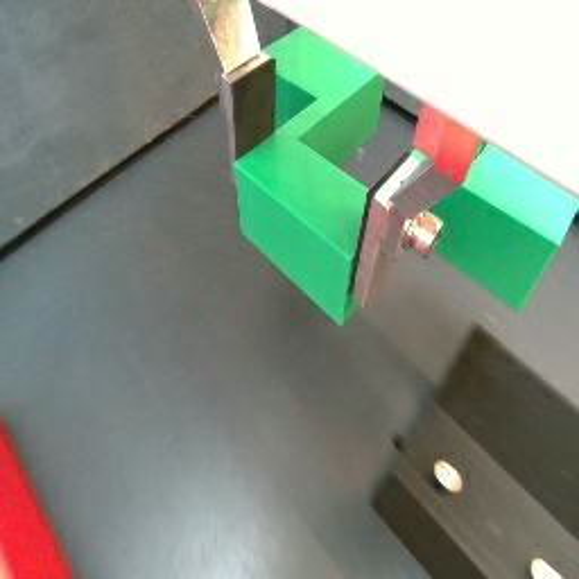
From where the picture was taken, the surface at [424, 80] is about 68 millimeters away.
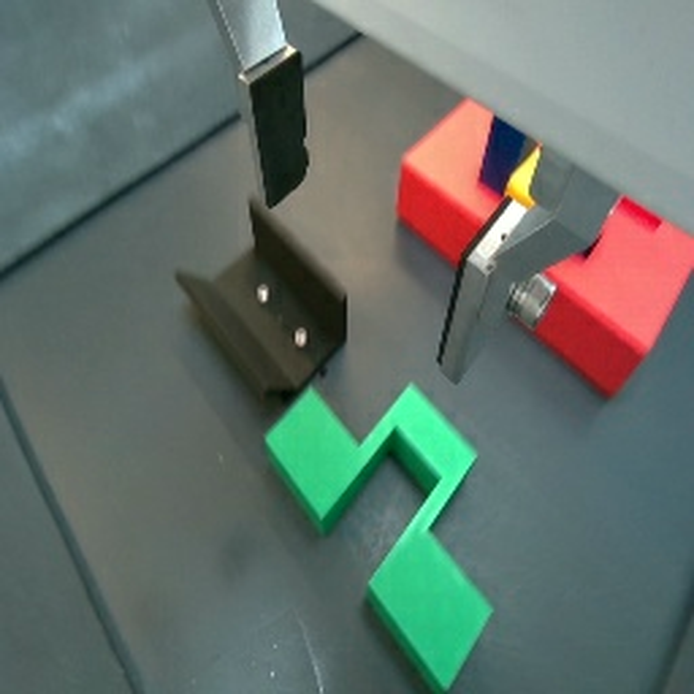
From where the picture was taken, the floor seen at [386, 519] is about 301 millimeters away.
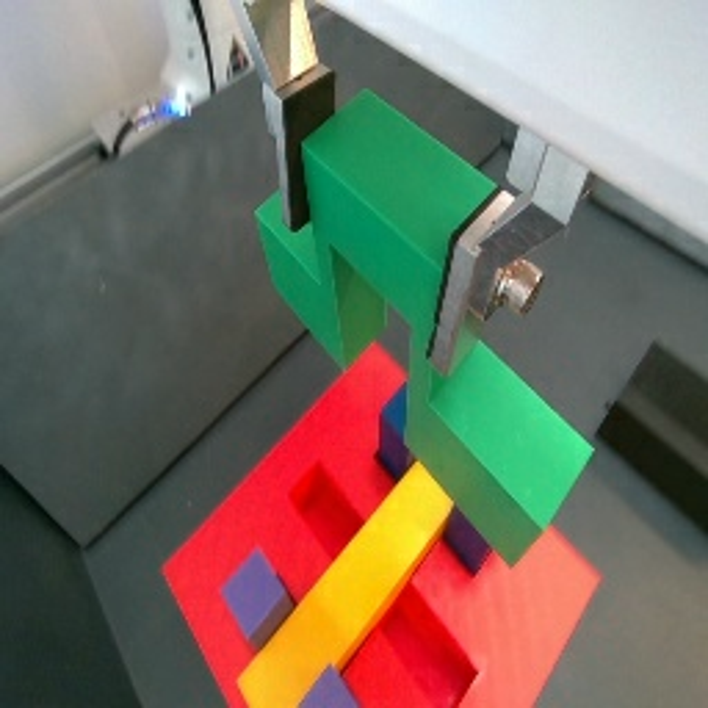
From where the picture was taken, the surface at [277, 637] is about 275 millimeters away.
